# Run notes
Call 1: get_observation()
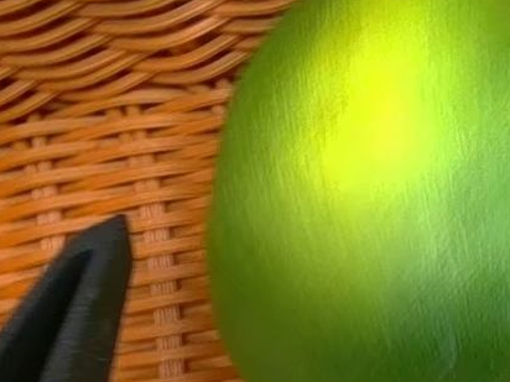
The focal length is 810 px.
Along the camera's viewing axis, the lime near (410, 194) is 0.121 metres out.
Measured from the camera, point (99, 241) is 0.115 metres away.
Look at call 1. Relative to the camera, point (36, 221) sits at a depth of 0.192 metres.
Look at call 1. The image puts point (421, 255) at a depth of 0.120 metres.
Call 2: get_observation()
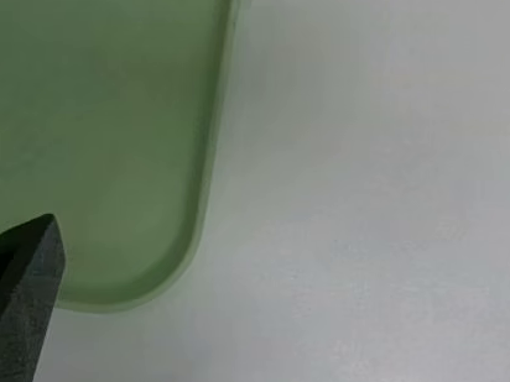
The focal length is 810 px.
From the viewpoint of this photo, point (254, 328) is 0.288 metres away.
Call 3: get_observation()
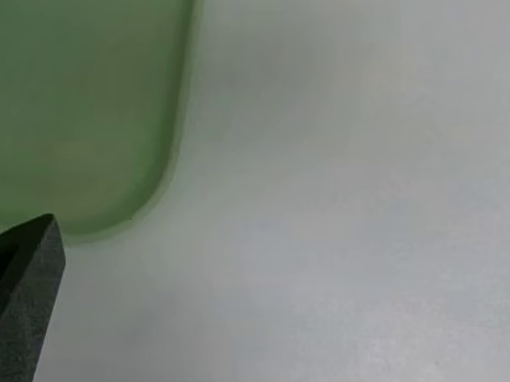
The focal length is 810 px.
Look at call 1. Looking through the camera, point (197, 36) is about 0.177 metres away.
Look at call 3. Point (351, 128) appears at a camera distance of 0.279 metres.
